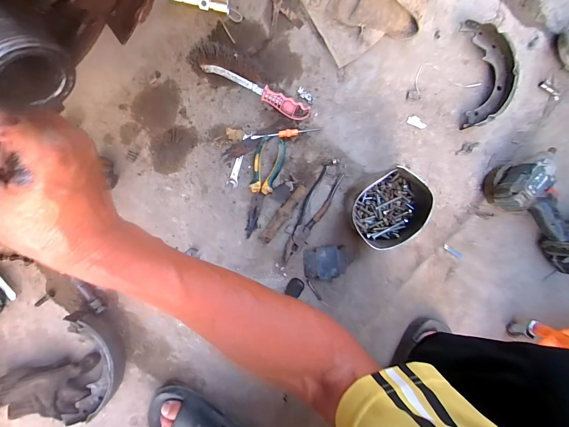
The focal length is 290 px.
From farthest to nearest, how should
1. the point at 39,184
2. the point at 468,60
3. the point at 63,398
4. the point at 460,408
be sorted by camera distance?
the point at 468,60 > the point at 63,398 > the point at 460,408 > the point at 39,184

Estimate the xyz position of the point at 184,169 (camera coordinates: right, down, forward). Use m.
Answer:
(-0.189, -0.084, 0.558)

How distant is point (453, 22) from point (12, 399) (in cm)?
108.5

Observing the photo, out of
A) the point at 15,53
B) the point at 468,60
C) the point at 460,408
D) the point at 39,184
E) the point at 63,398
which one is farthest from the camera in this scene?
the point at 468,60

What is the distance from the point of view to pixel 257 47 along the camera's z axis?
553 mm

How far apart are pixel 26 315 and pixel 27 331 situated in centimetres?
3.2

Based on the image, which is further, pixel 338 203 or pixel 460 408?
pixel 338 203

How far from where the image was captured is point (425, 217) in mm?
521

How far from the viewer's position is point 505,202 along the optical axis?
1.844ft

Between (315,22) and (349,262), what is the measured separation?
46.5 centimetres

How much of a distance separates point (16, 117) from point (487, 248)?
73.7 cm

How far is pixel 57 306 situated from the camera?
1.816ft

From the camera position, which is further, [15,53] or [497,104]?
[497,104]

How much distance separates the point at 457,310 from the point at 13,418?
0.876 m

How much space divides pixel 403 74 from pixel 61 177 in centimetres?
60.4

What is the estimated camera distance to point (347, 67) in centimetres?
57.1

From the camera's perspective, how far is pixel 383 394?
24.3cm

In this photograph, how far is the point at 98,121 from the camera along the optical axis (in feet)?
1.759

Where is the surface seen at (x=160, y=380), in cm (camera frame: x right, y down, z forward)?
(-24.3, 32.8, 57.9)

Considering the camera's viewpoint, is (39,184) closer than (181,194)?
Yes

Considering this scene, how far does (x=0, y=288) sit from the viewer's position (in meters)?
0.524

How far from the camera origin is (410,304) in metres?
0.611

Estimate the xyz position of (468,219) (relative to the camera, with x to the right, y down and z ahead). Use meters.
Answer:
(0.380, 0.012, 0.610)
